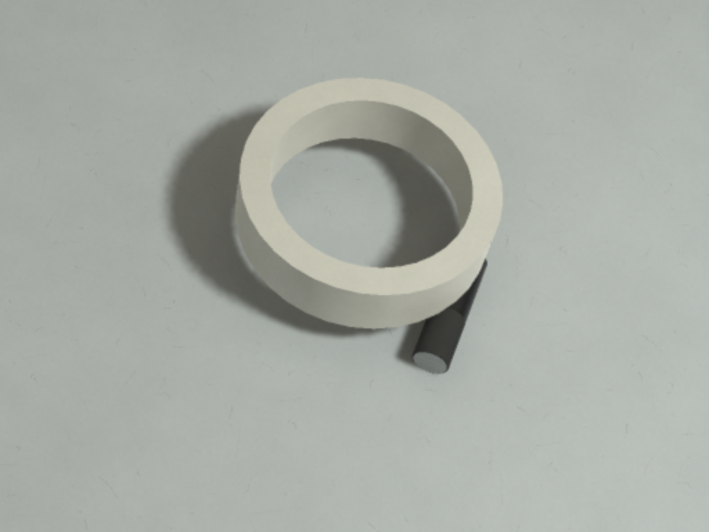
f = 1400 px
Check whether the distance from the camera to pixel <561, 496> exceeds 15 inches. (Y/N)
Y

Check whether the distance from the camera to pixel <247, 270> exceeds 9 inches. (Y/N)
Y

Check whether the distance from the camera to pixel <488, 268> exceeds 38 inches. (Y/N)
N

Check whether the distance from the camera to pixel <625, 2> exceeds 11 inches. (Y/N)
Y

